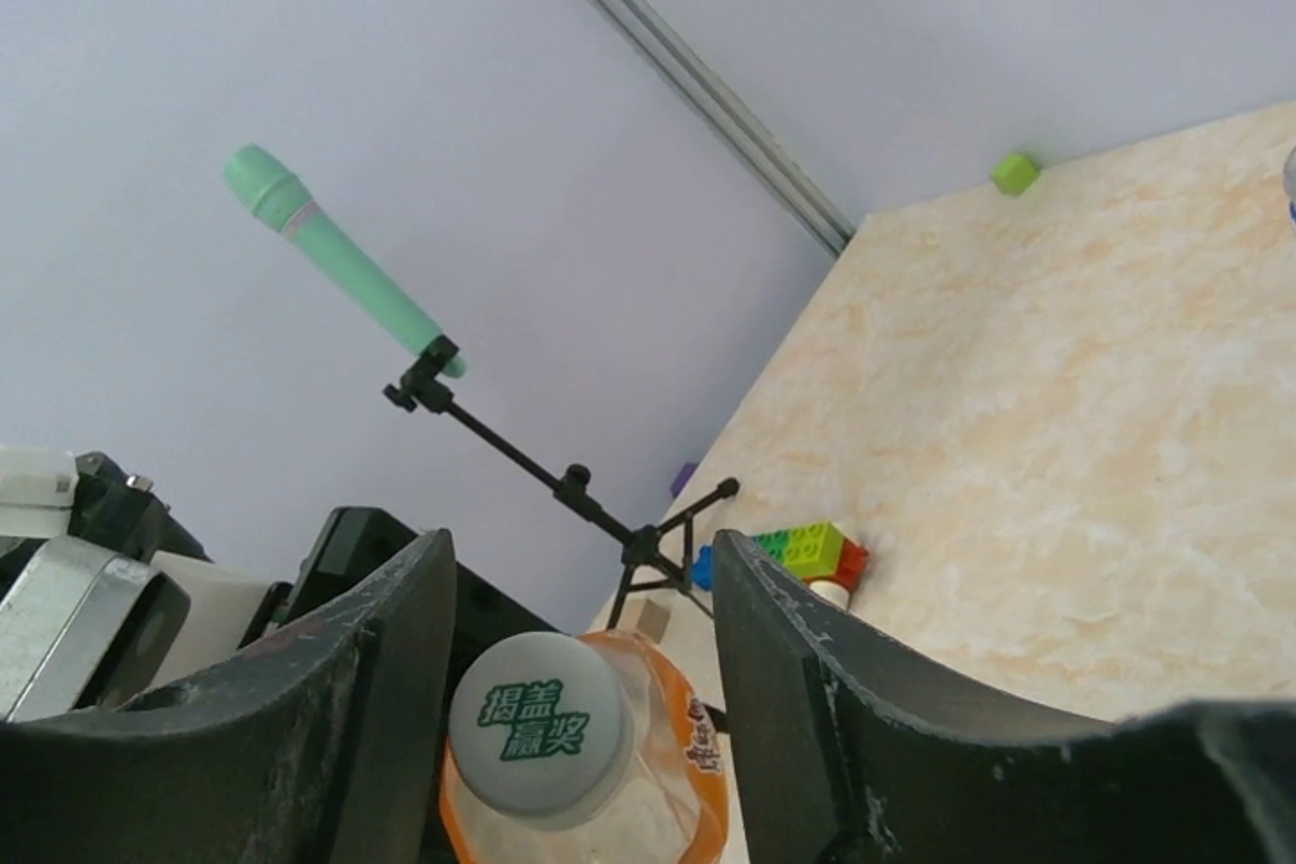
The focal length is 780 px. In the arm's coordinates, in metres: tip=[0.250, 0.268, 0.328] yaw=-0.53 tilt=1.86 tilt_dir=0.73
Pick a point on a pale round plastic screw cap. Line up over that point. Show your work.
Pale round plastic screw cap: at (539, 719)
Where the gripper would land: below the picture
Error right in the picture ≈ -0.013 m
Error up in the picture ≈ -0.033 m (measured in the arm's xy plane; from this camera angle, the point appears above the landing spot)
Picture right, in the arm's axes = (cos(yaw), sin(yaw)) = (cos(-0.53), sin(-0.53)) = (0.863, -0.506)
Picture up, in the arm's axes = (-sin(yaw), cos(yaw)) = (0.506, 0.863)
Move = error right × picture right + error up × picture up = -0.013 × (0.863, -0.506) + (-0.033) × (0.506, 0.863) = (-0.028, -0.022) m
New position = tip + move = (0.250, 0.268) + (-0.028, -0.022) = (0.222, 0.246) m
Length of the move = √((-0.028)² + (-0.022)²) = 0.036 m
Lined up already (within 0.02 m)? 0.036 ≥ 0.02, so no
